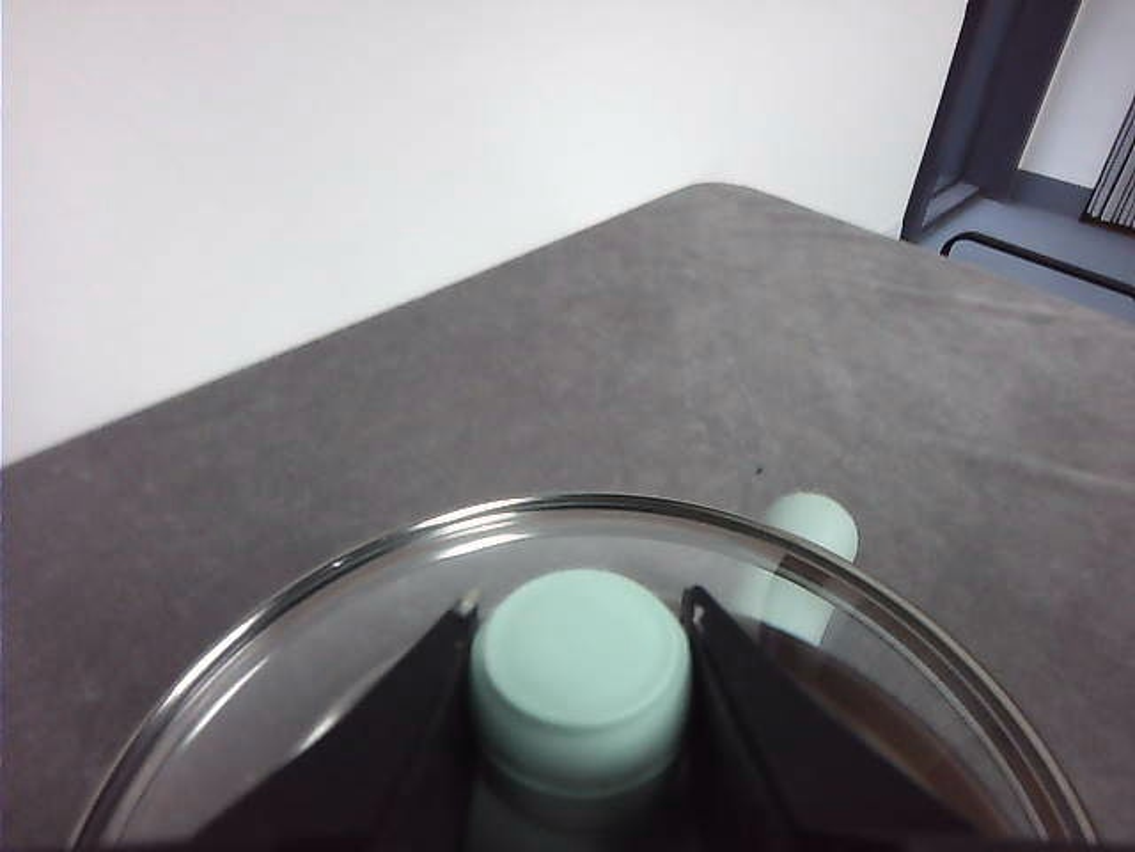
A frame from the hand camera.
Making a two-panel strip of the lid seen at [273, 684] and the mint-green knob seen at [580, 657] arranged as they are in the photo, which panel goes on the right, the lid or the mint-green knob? the mint-green knob
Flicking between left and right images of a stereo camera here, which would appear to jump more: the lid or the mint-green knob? the mint-green knob
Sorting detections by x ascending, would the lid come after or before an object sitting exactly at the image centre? before
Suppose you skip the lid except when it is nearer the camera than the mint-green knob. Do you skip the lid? yes
